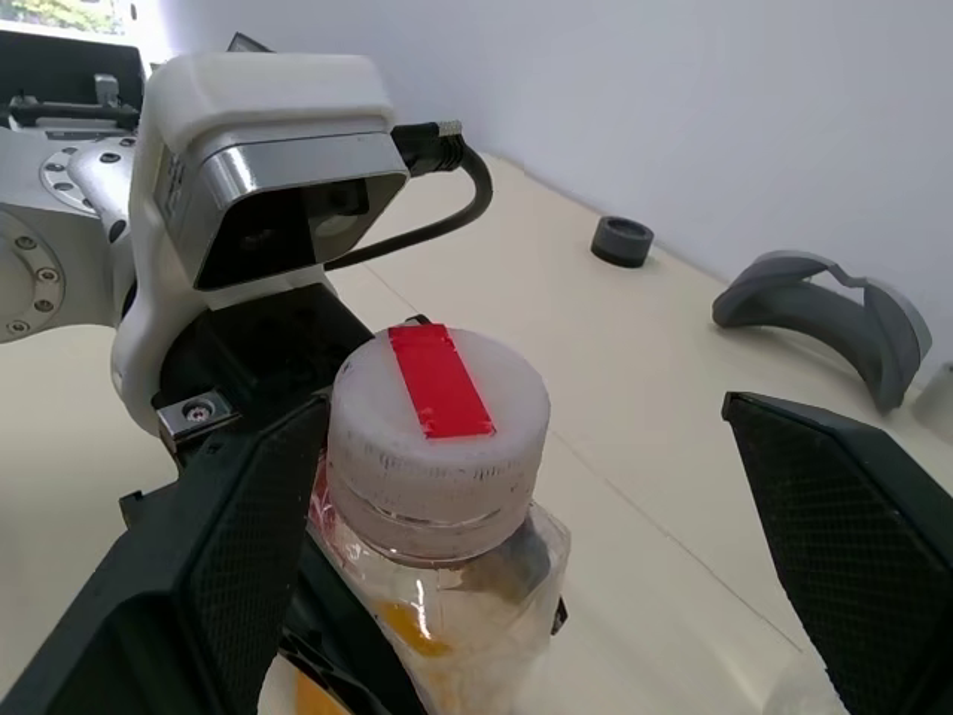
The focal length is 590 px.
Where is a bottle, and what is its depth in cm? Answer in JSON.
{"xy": [428, 522], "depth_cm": 9.8}
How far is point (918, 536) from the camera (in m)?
0.061
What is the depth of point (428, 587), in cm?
10.6
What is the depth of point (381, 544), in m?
0.104
